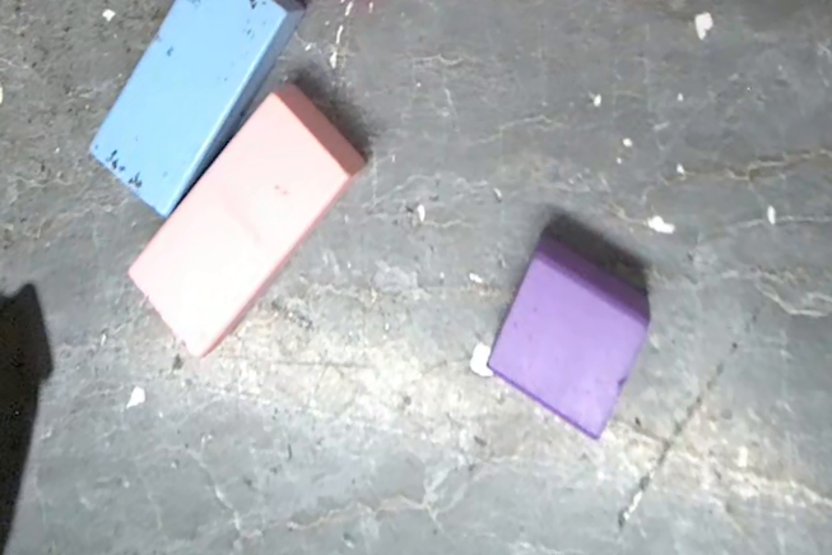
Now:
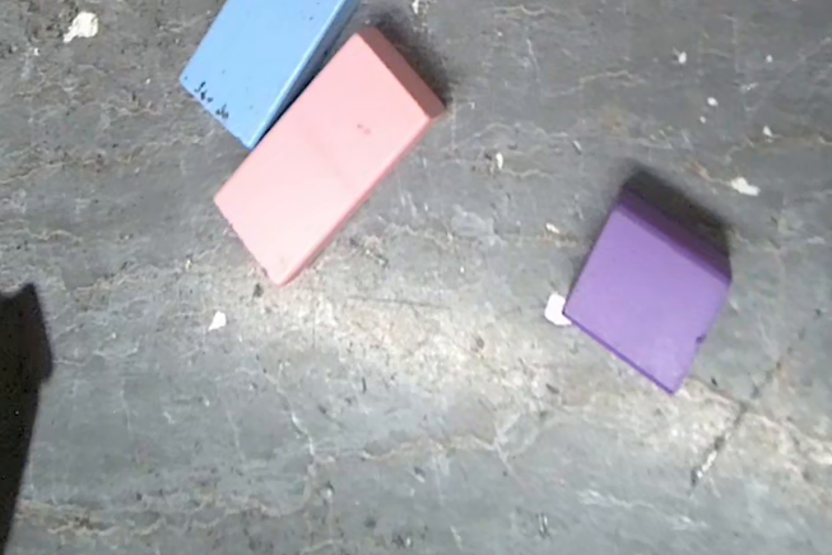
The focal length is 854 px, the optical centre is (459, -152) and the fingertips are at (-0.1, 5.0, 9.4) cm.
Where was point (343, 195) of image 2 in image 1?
[263, 258]
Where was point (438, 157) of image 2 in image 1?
[360, 213]
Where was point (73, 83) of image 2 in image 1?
out of view
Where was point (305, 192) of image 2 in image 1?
[224, 257]
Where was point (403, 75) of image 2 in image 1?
[321, 132]
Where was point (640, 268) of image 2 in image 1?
[561, 314]
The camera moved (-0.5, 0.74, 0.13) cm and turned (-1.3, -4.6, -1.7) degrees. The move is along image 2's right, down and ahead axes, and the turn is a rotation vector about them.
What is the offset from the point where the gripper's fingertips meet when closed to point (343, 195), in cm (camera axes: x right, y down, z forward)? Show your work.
Same point in image 1: (263, 258)
Lens distortion: small, but non-square pixels can throw off triangulation
Depth ~ 22.0 cm
Right of the camera ~ -3.0 cm
Down from the camera ~ 8.4 cm
From the fingertips = (right, down, depth) - fingertips = (-3.0, 8.4, 22.0) - (-0.1, 5.0, 9.4) = (-2.9, 3.4, 12.6) cm
If I closed now, would that point be between the fingertips? no
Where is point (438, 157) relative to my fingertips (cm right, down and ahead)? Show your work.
Same point in image 1: (360, 213)
Lens distortion: small, but non-square pixels can throw off triangulation
Depth ~ 22.9 cm
Right of the camera ~ -0.5 cm
Down from the camera ~ 7.8 cm
From the fingertips = (right, down, depth) - fingertips = (-0.5, 7.8, 22.9) - (-0.1, 5.0, 9.4) = (-0.4, 2.8, 13.5) cm
If I closed now, would that point be between the fingertips? no
